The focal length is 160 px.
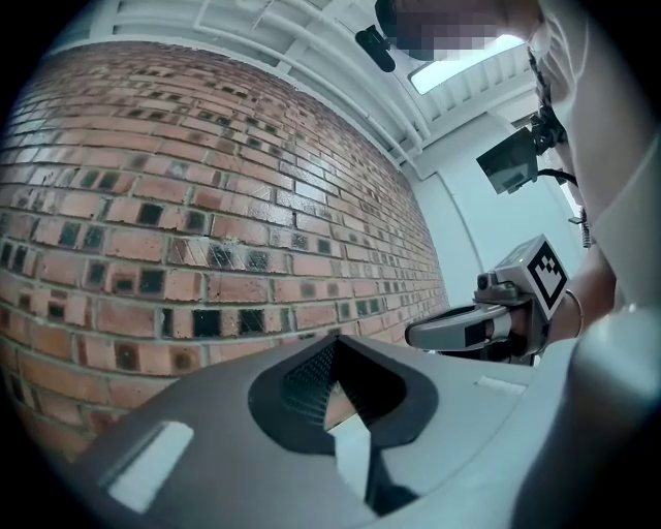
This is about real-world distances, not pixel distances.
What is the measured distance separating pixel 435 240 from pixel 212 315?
1745 mm

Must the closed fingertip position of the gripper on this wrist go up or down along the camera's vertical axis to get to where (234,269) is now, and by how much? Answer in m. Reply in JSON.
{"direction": "up", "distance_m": 0.039}

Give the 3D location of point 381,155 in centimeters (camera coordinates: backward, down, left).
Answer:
(-127.7, -101.1, -47.3)

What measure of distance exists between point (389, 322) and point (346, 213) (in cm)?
43.9

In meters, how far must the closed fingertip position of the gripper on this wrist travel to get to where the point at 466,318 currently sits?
0.119

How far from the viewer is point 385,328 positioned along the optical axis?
0.513m

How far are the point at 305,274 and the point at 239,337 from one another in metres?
0.195

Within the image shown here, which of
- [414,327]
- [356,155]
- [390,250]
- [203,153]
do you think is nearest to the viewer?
[414,327]

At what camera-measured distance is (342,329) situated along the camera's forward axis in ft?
1.280

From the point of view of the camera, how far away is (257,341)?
0.254 meters

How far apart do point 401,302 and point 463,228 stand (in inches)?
48.15

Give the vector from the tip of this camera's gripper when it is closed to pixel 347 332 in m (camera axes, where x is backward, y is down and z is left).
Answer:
(-0.286, 0.136, -0.034)

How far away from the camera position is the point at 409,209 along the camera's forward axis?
3.994 feet

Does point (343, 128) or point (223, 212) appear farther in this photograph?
point (343, 128)

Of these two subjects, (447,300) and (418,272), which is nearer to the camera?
(418,272)

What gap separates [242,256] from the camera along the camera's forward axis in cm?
28.2

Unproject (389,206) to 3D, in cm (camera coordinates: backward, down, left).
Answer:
(-90.2, -34.5, -35.9)

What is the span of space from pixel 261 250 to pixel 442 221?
1.700m

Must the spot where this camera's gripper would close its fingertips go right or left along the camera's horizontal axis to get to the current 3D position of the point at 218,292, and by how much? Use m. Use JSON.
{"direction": "left", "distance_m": 0.207}

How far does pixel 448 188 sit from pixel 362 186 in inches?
50.86

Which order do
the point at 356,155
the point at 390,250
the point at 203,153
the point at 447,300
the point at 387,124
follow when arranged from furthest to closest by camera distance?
the point at 387,124, the point at 447,300, the point at 356,155, the point at 390,250, the point at 203,153

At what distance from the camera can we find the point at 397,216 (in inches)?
36.39

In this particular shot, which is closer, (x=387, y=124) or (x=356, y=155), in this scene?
(x=356, y=155)

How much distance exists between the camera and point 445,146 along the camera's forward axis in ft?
4.353

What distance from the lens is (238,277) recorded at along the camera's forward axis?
0.873 feet

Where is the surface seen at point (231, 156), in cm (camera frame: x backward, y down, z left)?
(-31.5, -27.1, 25.7)

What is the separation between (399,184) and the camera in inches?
50.97
